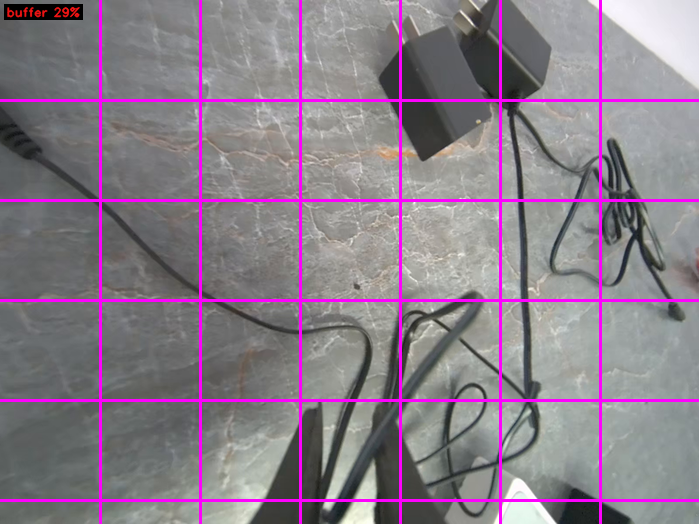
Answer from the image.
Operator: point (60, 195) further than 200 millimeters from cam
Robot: no
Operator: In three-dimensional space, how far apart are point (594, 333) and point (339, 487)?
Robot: About 206 millimeters.
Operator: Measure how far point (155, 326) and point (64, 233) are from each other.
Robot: roughly 40 millimeters
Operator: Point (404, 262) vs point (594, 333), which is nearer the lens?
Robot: It's point (404, 262).
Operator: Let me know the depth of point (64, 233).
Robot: About 95 millimeters from the camera.
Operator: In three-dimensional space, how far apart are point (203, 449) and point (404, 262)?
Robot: About 113 millimeters.
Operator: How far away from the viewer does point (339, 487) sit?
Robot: Depth: 127 millimeters.
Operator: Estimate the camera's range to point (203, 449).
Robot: About 106 millimeters from the camera.
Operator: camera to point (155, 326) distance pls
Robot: Around 103 millimeters.
